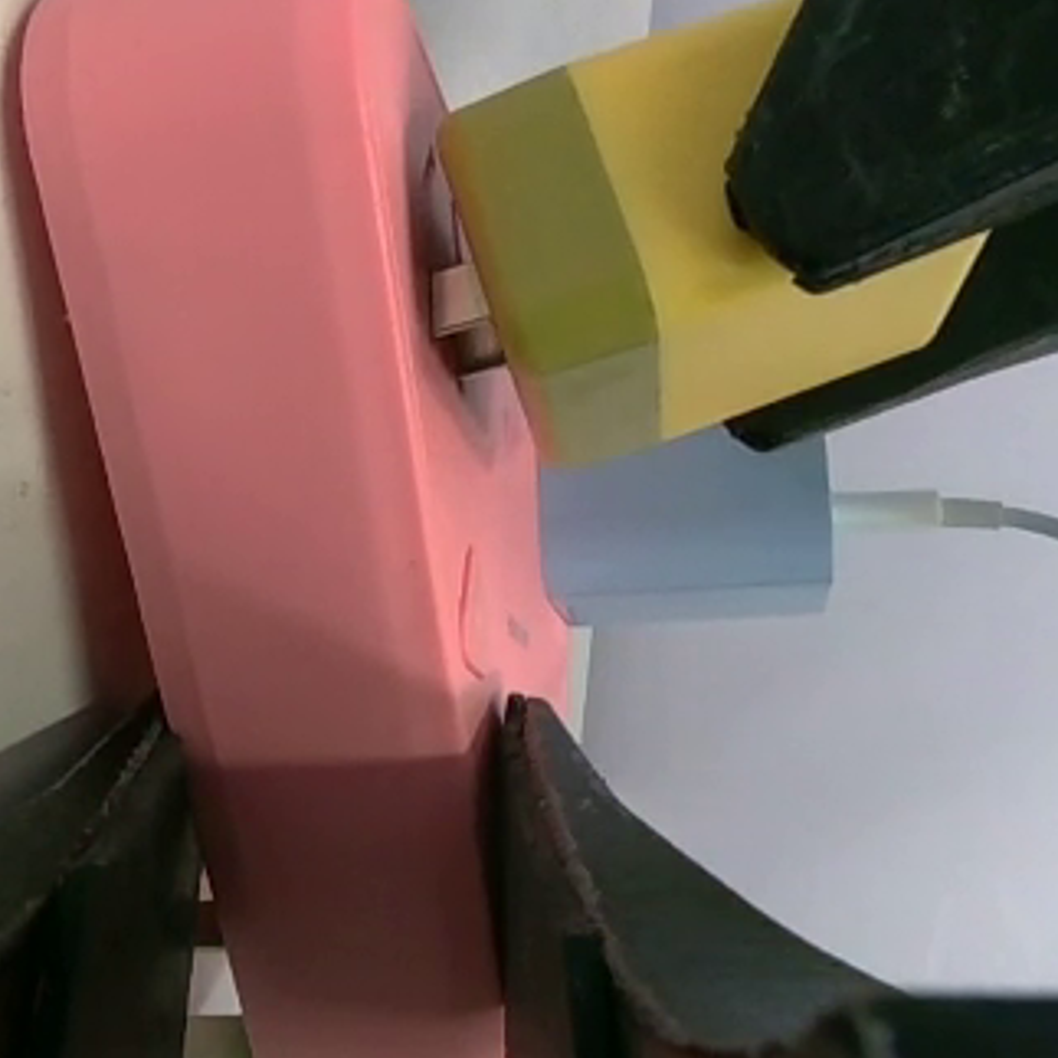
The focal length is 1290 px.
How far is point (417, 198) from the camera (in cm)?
11.9
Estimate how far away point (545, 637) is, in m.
0.178
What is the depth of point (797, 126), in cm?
10.1
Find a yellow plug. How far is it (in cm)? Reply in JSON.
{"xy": [627, 250], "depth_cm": 11.2}
